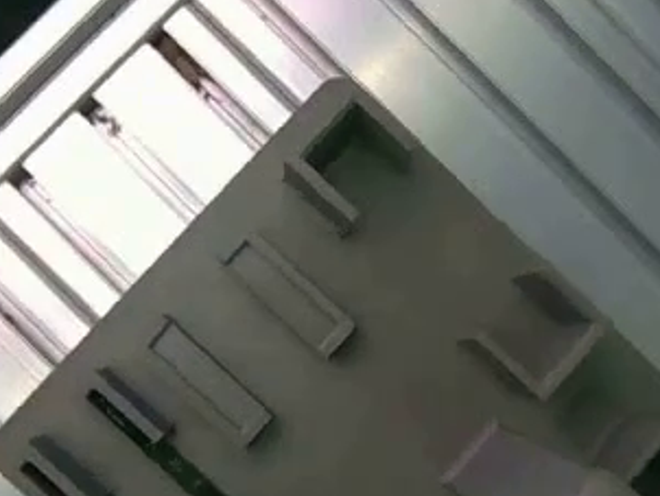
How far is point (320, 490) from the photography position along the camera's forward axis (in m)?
0.335

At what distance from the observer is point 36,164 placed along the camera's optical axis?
0.349 metres

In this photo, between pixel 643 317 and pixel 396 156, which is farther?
pixel 643 317

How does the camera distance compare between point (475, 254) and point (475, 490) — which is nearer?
point (475, 490)

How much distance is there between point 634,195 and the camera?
0.359 metres

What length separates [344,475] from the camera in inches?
13.24

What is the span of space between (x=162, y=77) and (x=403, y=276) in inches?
4.95

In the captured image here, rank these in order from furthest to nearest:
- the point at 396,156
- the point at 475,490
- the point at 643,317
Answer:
the point at 643,317 > the point at 396,156 > the point at 475,490

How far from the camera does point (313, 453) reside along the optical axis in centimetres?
33.6

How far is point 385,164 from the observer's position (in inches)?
13.72

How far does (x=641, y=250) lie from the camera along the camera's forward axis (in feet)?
1.172

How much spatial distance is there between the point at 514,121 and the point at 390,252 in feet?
0.249

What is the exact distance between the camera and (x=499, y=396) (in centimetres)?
34.1

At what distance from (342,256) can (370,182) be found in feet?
0.104

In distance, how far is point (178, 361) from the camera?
0.328 meters

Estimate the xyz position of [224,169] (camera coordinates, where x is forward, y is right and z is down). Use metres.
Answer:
(0.353, -0.043, -0.031)

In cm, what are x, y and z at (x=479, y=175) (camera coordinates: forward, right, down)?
(35.7, 6.1, -2.9)

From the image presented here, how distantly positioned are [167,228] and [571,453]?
0.607 feet

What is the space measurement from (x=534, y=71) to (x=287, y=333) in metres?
0.147

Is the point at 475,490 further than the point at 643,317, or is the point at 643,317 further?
the point at 643,317

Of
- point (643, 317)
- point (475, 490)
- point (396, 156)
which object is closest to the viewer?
point (475, 490)

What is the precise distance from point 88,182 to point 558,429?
0.213 meters

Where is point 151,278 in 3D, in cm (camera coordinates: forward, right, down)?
(34.0, -7.0, 1.2)
